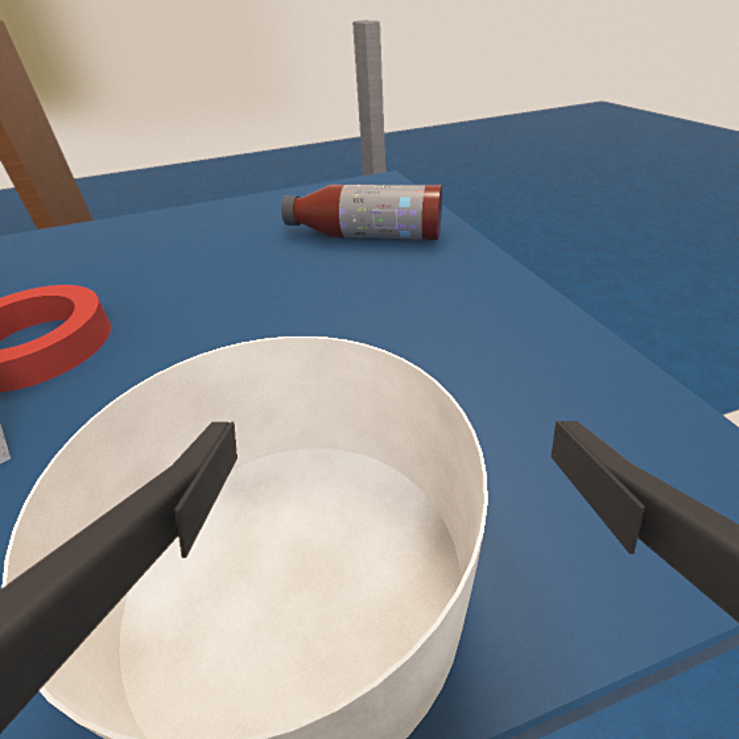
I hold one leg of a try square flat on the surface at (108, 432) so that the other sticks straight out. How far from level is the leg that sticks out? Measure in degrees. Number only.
1
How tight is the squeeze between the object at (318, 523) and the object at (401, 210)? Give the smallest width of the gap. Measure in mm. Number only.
266
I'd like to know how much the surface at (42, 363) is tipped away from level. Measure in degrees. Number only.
90
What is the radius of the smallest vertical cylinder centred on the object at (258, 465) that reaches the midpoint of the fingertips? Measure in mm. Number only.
49
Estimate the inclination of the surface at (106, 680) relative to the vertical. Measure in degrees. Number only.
2
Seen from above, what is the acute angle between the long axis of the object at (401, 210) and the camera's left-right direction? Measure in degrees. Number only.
12
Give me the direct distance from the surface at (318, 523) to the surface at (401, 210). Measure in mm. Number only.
319
